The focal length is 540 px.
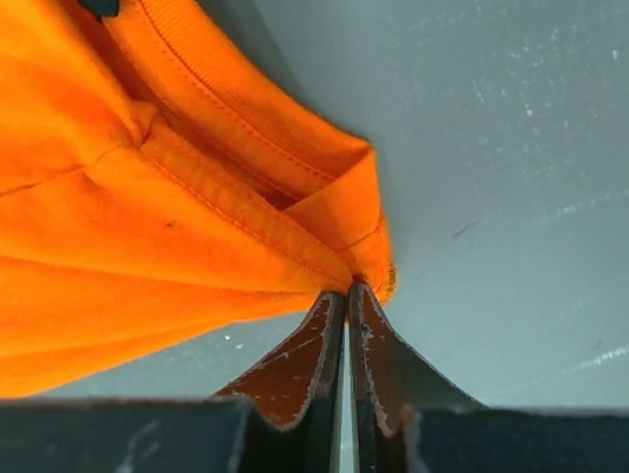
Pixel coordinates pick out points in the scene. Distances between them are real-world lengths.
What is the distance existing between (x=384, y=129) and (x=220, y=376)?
4.05 inches

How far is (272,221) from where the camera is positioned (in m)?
0.149

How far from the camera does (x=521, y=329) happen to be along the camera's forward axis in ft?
0.570

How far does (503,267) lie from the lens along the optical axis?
16.3 centimetres

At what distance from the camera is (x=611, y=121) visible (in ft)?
0.459

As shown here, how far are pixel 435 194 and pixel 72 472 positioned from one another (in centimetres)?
13.3

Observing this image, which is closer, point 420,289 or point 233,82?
point 233,82

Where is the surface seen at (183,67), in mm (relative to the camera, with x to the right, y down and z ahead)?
(-33, -42, 137)

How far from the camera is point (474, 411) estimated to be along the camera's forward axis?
3.4 cm

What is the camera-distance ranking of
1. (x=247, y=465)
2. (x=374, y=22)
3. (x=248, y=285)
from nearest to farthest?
1. (x=247, y=465)
2. (x=374, y=22)
3. (x=248, y=285)

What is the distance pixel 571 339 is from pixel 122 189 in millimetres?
146

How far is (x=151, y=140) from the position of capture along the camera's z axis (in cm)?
14.2

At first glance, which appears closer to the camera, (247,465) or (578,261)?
(247,465)

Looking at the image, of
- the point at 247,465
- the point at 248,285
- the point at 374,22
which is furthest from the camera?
the point at 248,285

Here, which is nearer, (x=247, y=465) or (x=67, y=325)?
(x=247, y=465)

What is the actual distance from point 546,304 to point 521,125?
0.061m

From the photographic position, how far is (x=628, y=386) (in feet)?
0.597

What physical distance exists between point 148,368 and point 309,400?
131 millimetres

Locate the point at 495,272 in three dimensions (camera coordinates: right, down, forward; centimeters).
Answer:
(5.6, 1.1, 16.5)

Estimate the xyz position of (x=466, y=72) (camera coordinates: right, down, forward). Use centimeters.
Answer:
(3.9, -4.3, 13.7)

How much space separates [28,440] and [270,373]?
0.179 ft

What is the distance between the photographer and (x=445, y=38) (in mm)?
134

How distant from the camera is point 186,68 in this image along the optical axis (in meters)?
0.138
